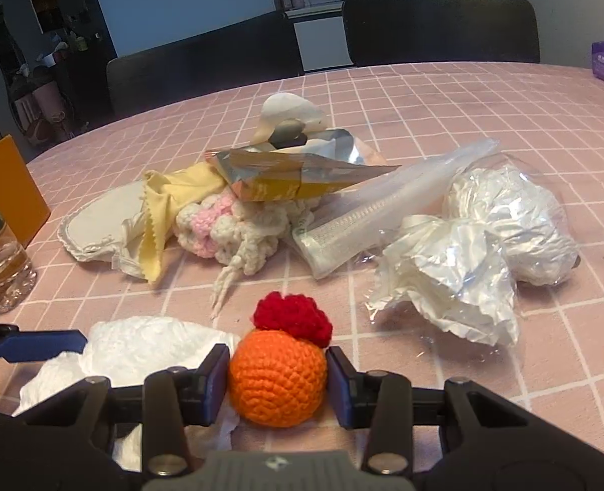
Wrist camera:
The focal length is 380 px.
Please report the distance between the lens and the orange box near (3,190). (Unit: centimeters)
30.4 centimetres
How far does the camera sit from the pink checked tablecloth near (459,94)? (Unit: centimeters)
41.6 centimetres
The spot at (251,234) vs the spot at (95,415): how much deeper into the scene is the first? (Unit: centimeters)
14.1 centimetres
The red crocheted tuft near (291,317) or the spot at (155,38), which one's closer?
The red crocheted tuft near (291,317)
